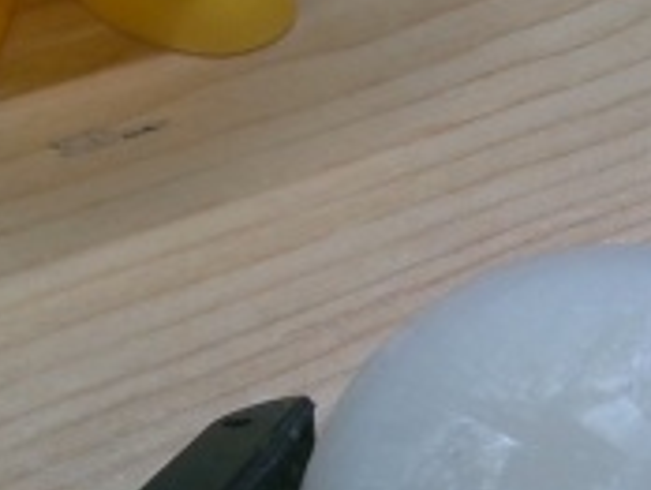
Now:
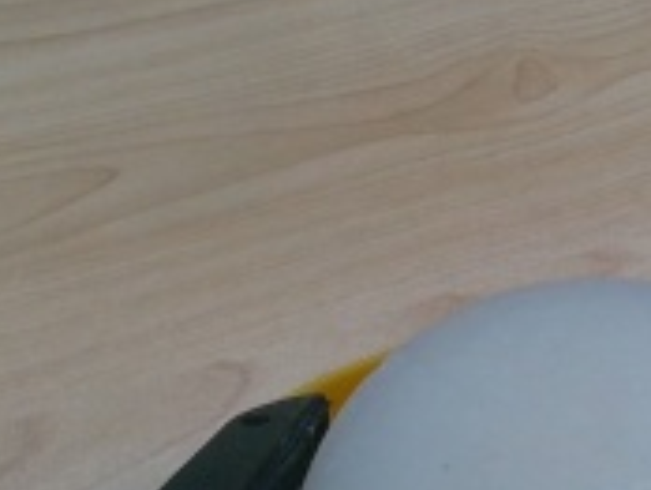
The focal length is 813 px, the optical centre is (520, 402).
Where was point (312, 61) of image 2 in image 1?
out of view
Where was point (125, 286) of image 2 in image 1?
out of view
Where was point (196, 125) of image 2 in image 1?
out of view
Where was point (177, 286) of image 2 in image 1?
out of view
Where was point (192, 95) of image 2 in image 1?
out of view
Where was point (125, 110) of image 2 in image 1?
out of view
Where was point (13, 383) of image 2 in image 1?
out of view
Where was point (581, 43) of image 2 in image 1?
out of view
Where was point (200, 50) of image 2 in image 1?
out of view
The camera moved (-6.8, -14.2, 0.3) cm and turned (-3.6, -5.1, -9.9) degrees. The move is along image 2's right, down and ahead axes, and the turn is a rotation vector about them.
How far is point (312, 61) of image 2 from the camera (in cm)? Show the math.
Same point in image 1: out of view, so can't triangulate
Depth ≈ 20.9 cm
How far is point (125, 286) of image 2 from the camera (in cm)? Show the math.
Same point in image 1: out of view, so can't triangulate
Depth ≈ 17.8 cm
